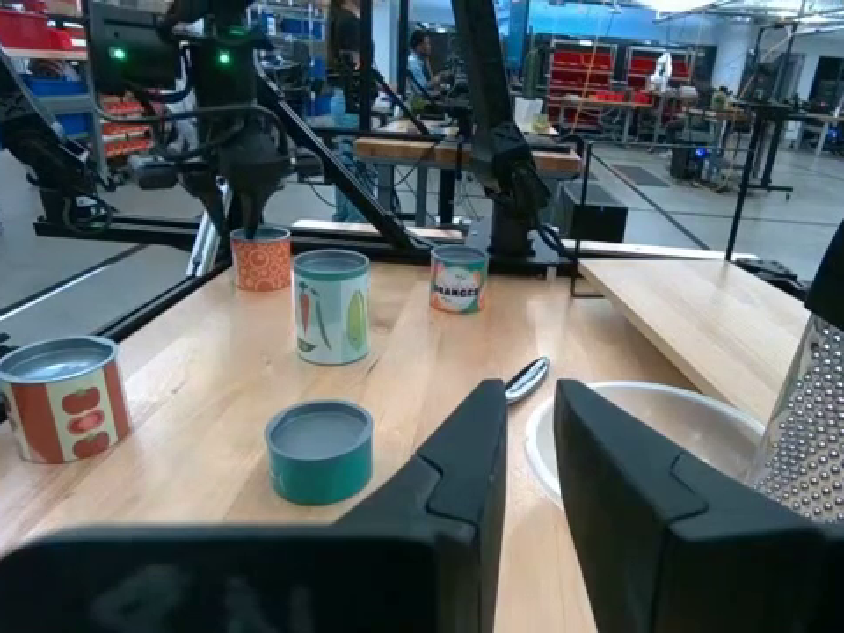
- If you traced a finger across the picture starting from its left side, would it hit the veg can at [333, 271] after the small orange-lettered can at [58, 375]?
a. no
b. yes
- b
- Which side edge of the image is the small orange-lettered can at [58, 375] not nearer to than the veg can at [333, 271], right or left?
a. left
b. right
- b
